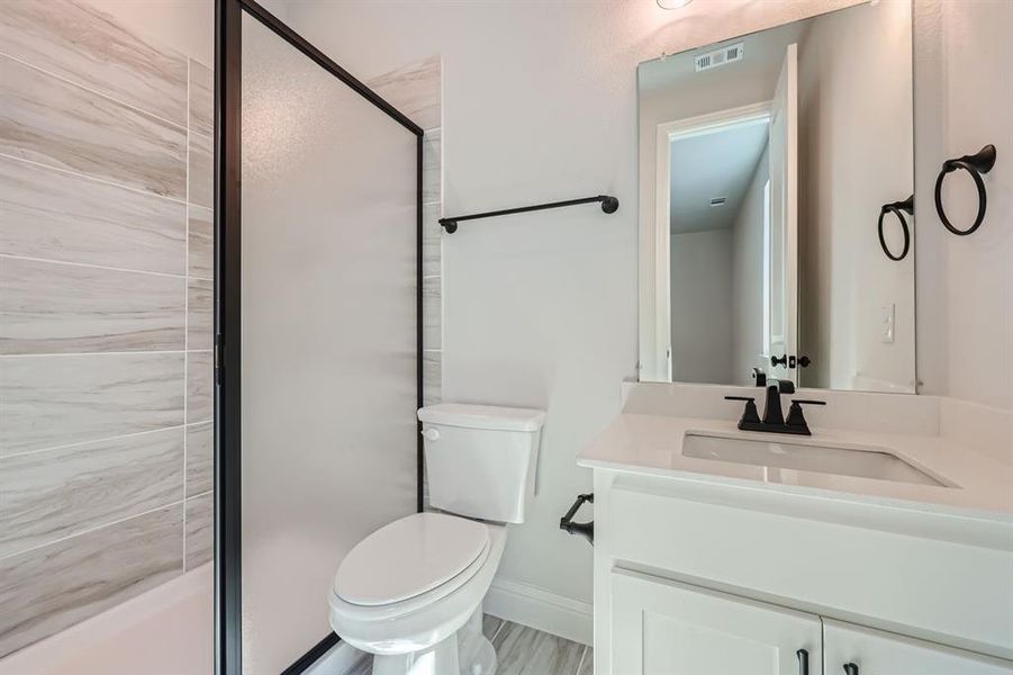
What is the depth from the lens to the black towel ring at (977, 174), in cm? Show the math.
Edge pixels: (985, 145), (969, 235)
Actual span parallel to the image plane ≈ 18.4 cm
Span in pixels = √((985 − 969)² + (235 − 145)²) = 91 px
Focal length ≈ 410 px
Distance from the camera = focal length × actual span ÷ span in pixels = 410 × 18.4 ÷ 91 = 82.9 cm
